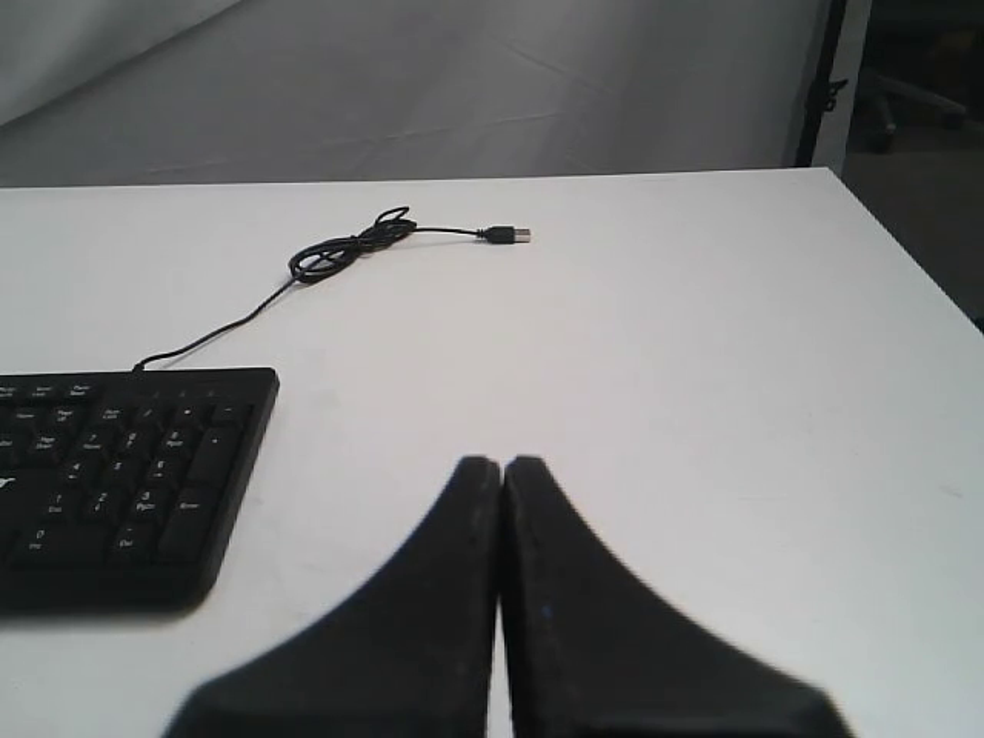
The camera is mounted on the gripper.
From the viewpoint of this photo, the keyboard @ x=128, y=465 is 0.339 m away.
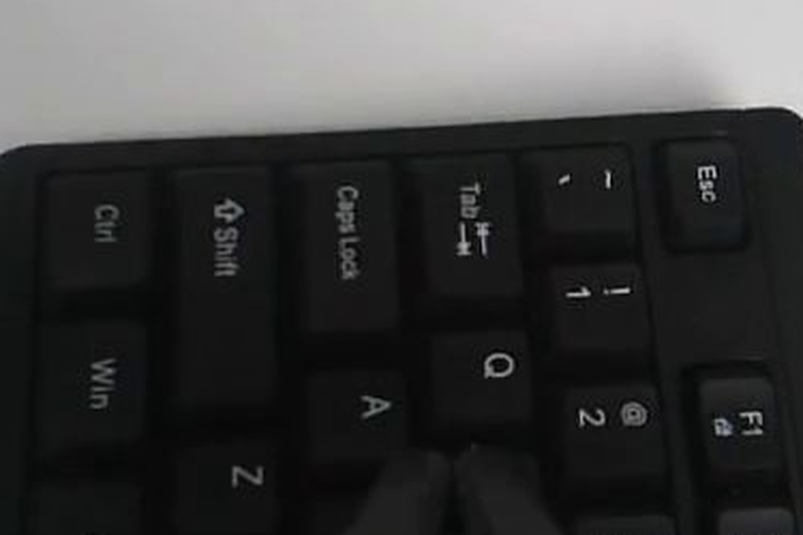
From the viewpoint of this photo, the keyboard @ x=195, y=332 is 0.158 m away.
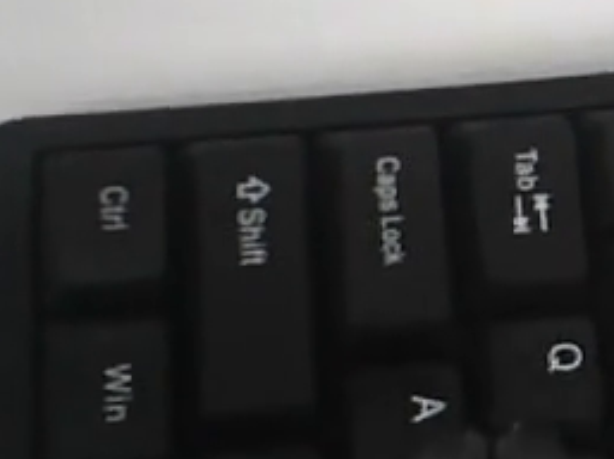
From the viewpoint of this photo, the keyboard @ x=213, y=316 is 0.156 m away.
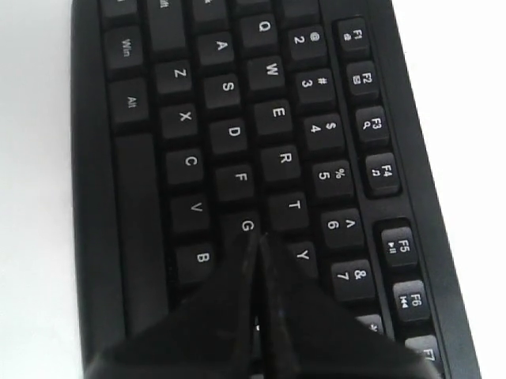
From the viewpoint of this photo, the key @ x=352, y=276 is 0.142 m away.
